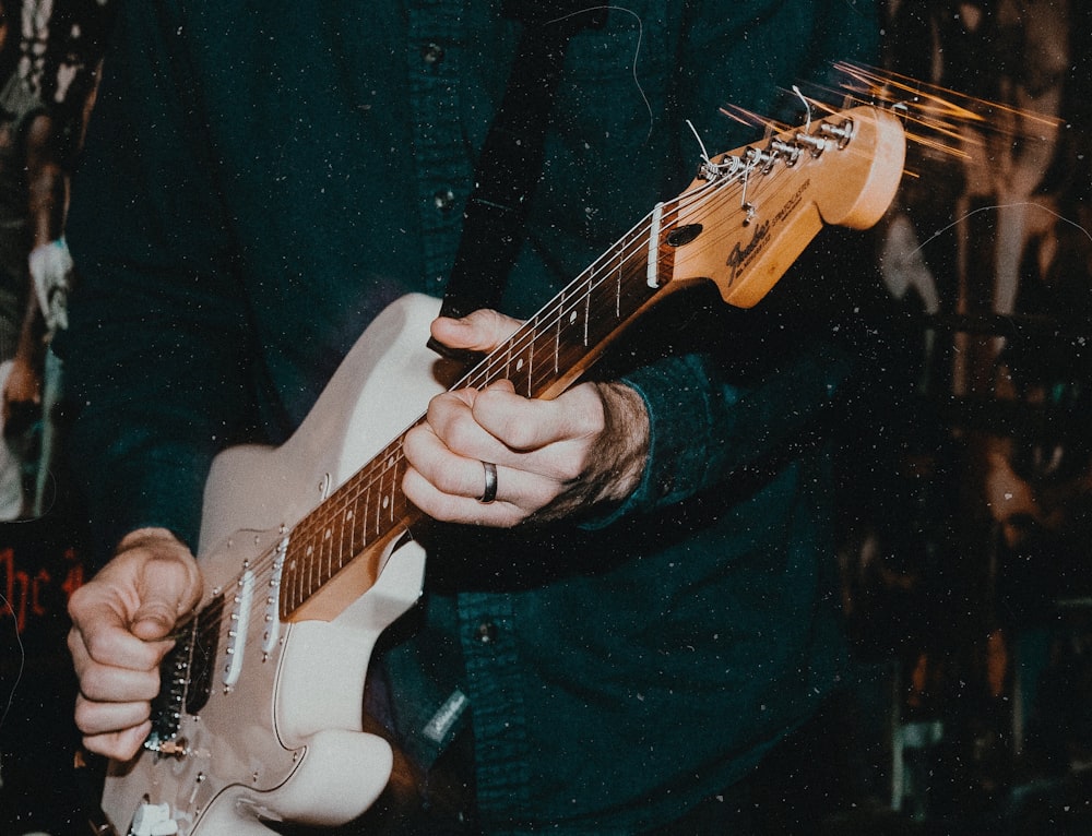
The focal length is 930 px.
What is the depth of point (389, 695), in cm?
83.7
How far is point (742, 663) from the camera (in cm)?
79.7
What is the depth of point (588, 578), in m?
0.780
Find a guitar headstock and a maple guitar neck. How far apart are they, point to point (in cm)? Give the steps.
Guitar headstock: at (783, 200), depth ≈ 49.6 cm
Maple guitar neck: at (607, 298), depth ≈ 59.1 cm
Gap across the image ≈ 9.6 cm
Depth gap = 59.1 - 49.6 = 9.5 cm
Distance = √(gap across the image² + depth gap²) = √(9.6² + 9.5²) = 13.5 cm
